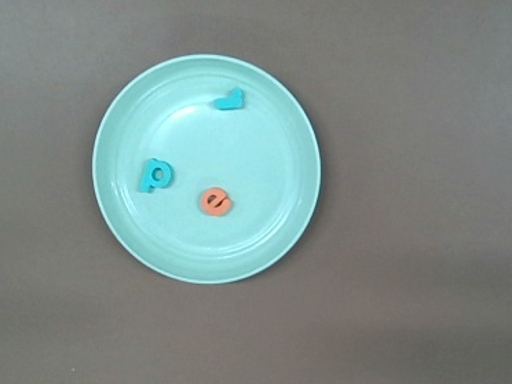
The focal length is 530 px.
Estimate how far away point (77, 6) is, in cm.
46.0
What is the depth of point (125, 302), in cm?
51.3
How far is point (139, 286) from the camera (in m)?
0.509
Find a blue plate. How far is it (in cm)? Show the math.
Position in the image: (219, 123)
Opposite edges: (92, 169), (320, 169)
Size in the image = 320 - 92 = 228 px
Actual size ≈ 19.7 cm
Depth = focal length * actual size / size in the image = 530 * 19.7 / 228 = 45.8 cm
